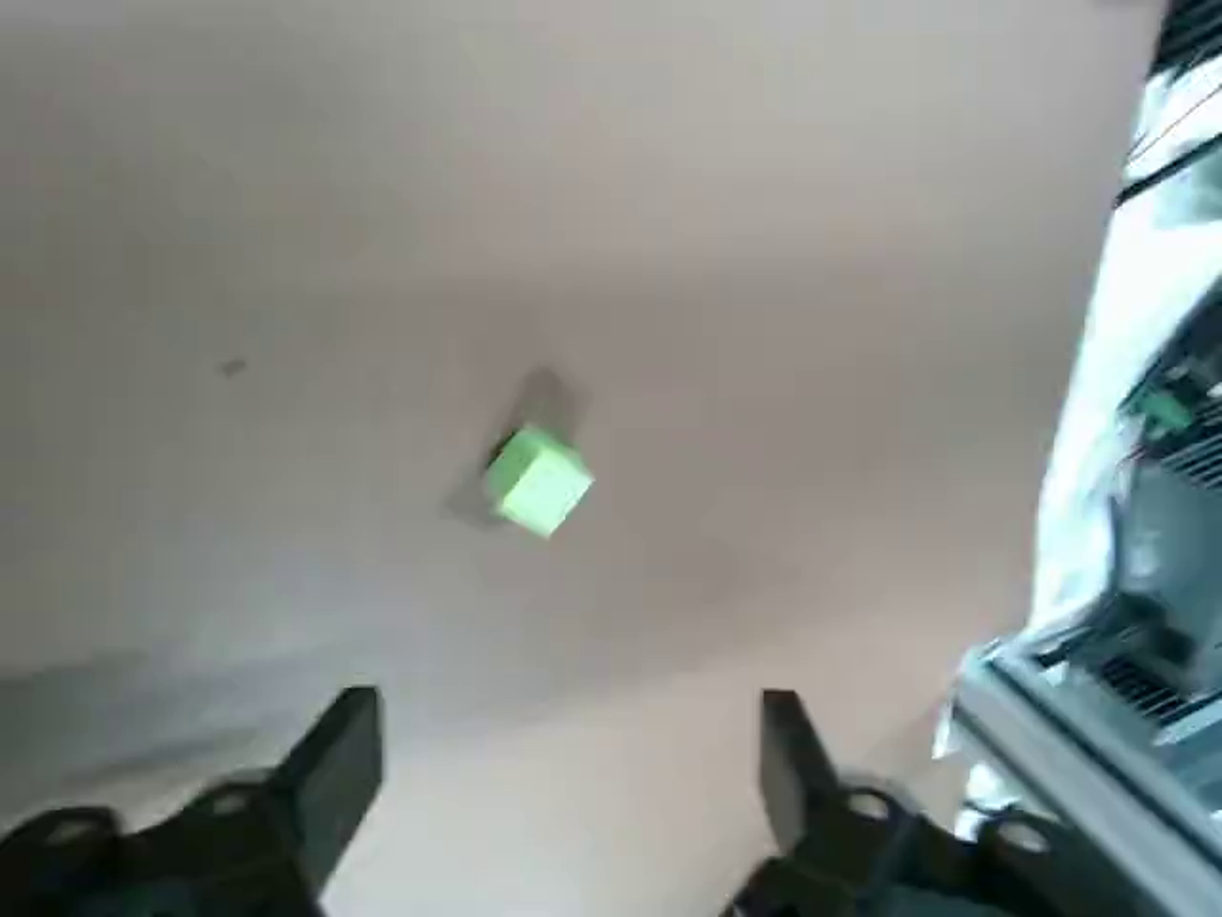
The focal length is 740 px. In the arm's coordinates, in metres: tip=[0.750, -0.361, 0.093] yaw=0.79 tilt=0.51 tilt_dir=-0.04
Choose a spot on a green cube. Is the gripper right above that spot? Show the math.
Green cube: pixel (537, 480)
Spot straight below the gripper: (492, 510)
Error right in the image ≈ 0.011 m
Error up in the image ≈ 0.018 m
Image right, in the arm's axes = (cos(yaw), sin(yaw)) = (cos(0.79), sin(0.79)) = (0.704, 0.710)
Image up, in the arm's axes = (-sin(yaw), cos(yaw)) = (-0.710, 0.704)
Move = error right × image right + error up × image up = 0.011 × (0.704, 0.710) + 0.018 × (-0.710, 0.704) = (-0.005, 0.020) m
Target = tip + move = (0.750, -0.361) + (-0.005, 0.020) = (0.745, -0.341) m
Length of the move = √((-0.005)² + 0.020²) = 0.021 m
Lined up (within 0.02 m)? 0.021 ≥ 0.02, so no
